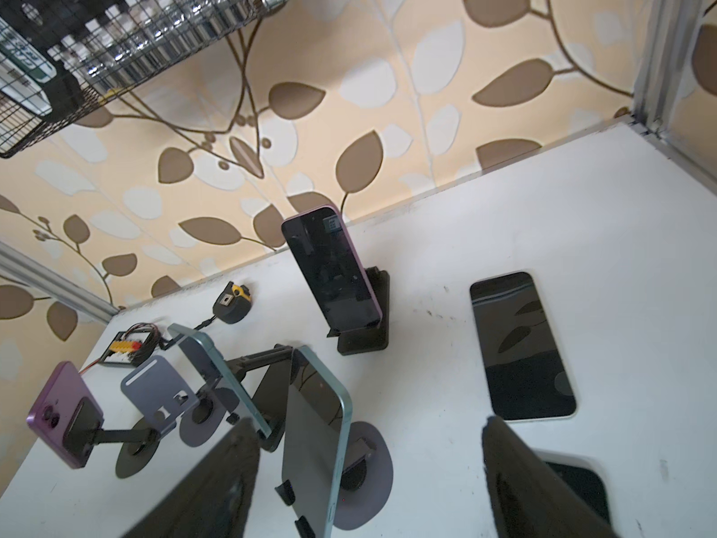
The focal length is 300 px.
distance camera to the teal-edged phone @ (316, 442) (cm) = 23
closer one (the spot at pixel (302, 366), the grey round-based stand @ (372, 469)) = spot at pixel (302, 366)
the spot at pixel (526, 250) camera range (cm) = 37
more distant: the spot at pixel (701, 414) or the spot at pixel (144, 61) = spot at pixel (144, 61)
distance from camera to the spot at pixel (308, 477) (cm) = 25
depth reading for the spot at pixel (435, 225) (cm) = 46
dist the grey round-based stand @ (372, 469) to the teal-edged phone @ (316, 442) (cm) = 11
